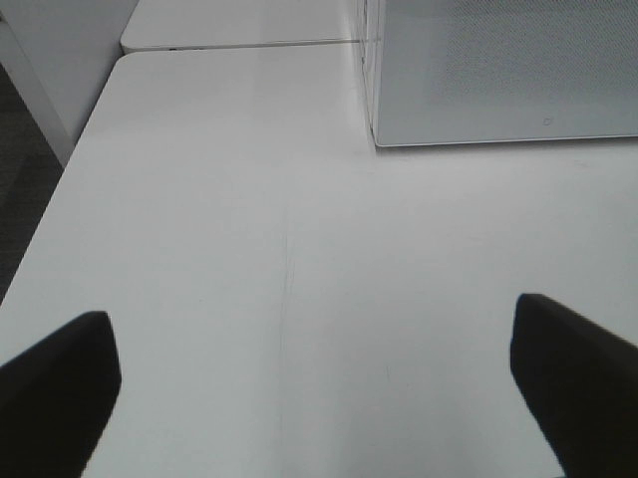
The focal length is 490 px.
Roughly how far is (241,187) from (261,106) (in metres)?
0.148

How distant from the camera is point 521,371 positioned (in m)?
0.118

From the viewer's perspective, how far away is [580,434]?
0.316 feet

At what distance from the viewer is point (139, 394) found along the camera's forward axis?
0.375 metres

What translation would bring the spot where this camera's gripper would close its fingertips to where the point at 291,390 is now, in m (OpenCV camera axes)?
(-0.019, 0.099, 0.250)

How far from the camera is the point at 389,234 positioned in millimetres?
466

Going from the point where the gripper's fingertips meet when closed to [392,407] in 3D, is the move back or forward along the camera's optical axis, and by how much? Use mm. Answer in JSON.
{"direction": "forward", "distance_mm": 237}

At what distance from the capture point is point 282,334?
15.83 inches

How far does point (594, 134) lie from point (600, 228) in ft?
0.402

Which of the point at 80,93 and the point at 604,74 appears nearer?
the point at 604,74

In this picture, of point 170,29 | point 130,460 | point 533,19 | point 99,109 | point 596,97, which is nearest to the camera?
point 130,460

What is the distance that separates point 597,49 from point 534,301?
1.409 feet

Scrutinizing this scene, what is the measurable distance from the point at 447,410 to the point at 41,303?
13.80 inches

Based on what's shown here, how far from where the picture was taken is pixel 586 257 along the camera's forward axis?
0.434 metres

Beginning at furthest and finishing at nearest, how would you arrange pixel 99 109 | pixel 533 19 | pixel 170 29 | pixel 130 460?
pixel 170 29
pixel 99 109
pixel 533 19
pixel 130 460

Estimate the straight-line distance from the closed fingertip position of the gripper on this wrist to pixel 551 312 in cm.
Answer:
5.4

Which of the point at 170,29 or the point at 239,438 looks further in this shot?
the point at 170,29

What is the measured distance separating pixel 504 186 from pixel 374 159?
0.448ft

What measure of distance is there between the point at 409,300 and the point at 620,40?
0.300m

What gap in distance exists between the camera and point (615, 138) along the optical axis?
0.533 meters

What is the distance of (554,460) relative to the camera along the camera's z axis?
1.077 ft

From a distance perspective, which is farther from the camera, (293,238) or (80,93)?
(80,93)

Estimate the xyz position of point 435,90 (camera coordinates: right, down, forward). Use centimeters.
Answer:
(11.3, -12.2, 47.4)

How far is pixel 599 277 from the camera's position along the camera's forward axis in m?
0.420

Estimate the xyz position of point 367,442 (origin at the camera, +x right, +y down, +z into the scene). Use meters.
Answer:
(0.035, 0.156, 0.343)

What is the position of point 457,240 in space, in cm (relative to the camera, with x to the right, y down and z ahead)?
(13.0, 2.2, 45.7)

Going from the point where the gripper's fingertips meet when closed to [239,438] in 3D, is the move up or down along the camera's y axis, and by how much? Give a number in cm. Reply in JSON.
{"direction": "down", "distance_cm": 12.4}
